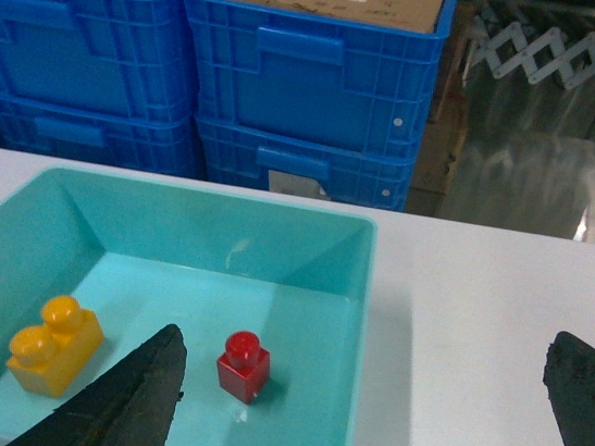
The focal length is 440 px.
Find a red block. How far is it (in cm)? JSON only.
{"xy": [244, 363], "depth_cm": 32.6}
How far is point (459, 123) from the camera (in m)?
0.99
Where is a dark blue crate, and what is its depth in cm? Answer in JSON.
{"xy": [242, 155], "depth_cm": 63.9}
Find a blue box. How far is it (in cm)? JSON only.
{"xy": [343, 84], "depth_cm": 53.2}
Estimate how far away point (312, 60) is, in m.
0.51
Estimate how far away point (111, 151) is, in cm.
63.9
